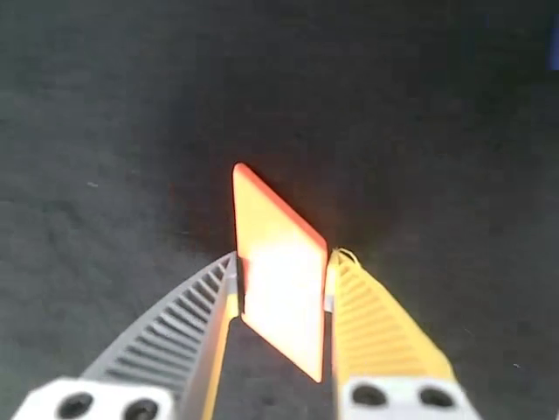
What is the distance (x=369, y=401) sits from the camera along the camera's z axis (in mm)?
76

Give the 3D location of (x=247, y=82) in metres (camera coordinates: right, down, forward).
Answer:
(-0.006, -0.033, 0.107)

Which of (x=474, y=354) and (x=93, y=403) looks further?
(x=474, y=354)

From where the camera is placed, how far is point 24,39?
10.0cm

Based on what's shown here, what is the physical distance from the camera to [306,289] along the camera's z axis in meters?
0.124

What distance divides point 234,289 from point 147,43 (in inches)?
2.78

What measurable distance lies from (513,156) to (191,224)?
0.100 meters

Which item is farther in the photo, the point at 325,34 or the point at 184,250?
the point at 184,250

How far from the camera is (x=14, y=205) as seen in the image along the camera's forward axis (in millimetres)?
122

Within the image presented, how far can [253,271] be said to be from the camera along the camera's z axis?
0.418 ft

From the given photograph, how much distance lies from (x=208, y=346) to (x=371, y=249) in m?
0.066

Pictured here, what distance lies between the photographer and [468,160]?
120 millimetres

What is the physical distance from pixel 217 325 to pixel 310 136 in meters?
0.058

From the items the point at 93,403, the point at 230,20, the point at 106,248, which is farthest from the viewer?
the point at 106,248

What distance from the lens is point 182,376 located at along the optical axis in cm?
8.1

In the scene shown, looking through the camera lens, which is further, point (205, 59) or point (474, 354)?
point (474, 354)

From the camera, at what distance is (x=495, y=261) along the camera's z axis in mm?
139

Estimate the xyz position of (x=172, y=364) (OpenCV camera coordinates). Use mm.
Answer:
(-20, 33, 83)

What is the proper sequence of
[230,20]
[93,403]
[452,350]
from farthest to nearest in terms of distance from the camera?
[452,350] → [230,20] → [93,403]

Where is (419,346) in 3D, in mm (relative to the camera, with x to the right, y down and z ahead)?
(33, 31, 88)

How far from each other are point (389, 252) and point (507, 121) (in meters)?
0.053

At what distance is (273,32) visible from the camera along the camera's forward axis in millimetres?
101

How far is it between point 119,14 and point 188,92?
2.4 centimetres
